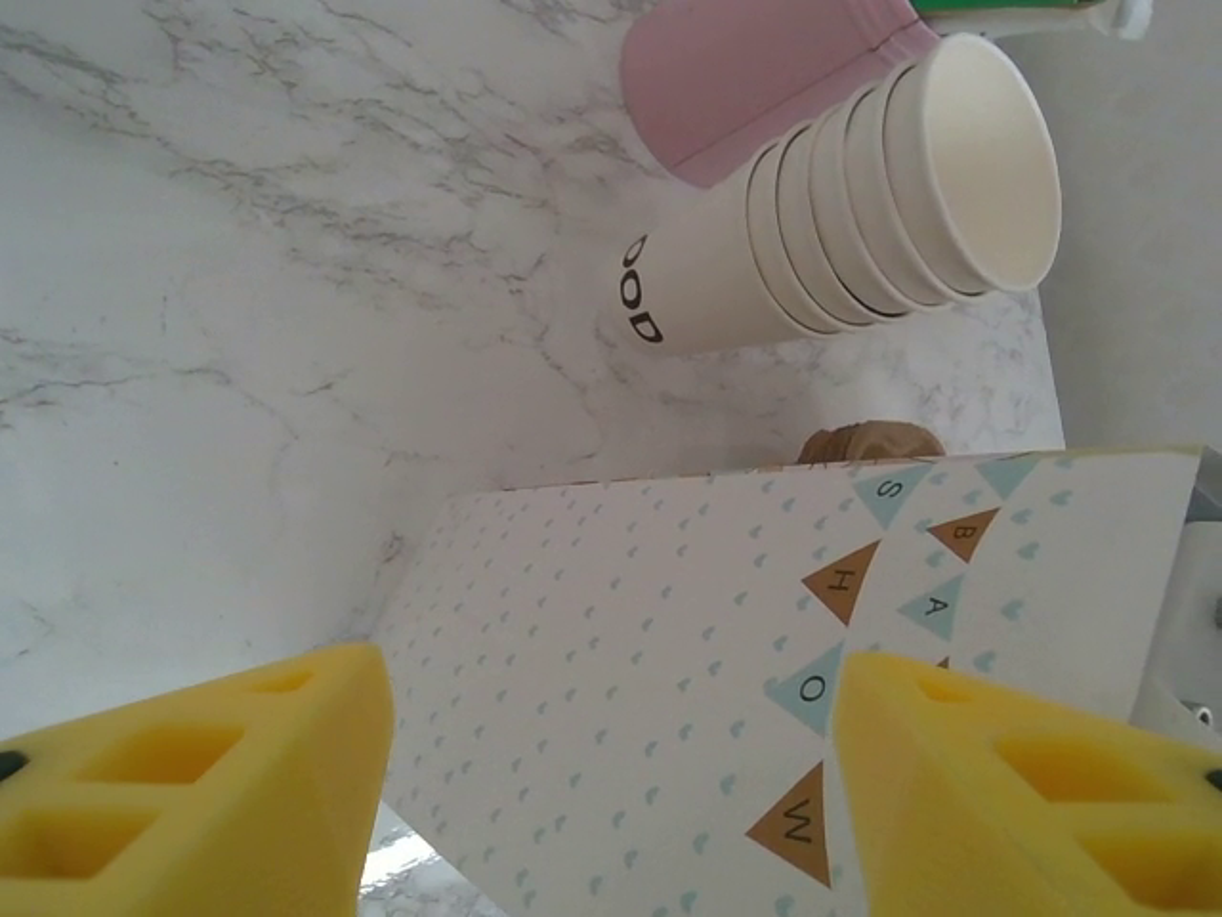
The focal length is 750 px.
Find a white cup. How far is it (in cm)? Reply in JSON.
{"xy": [965, 132], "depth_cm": 24.1}
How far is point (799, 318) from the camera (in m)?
0.302
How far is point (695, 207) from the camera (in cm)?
33.4
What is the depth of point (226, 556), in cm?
27.3
